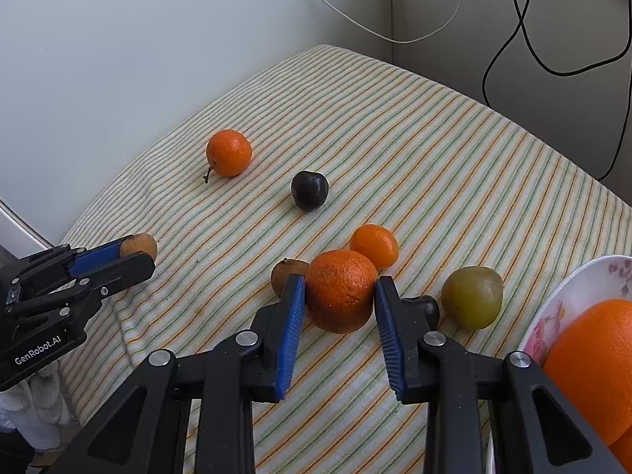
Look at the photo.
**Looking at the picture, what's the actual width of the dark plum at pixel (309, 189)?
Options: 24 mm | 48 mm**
24 mm

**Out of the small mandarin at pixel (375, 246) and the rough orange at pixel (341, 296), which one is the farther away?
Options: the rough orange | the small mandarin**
the small mandarin

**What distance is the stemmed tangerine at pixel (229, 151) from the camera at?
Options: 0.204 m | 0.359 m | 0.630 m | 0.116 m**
0.204 m

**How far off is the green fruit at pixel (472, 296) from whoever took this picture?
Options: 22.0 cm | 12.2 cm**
12.2 cm

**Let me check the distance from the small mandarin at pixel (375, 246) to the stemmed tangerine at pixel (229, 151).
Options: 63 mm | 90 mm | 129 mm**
129 mm

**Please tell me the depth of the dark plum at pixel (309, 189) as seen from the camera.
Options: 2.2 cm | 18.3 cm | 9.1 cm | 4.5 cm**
18.3 cm

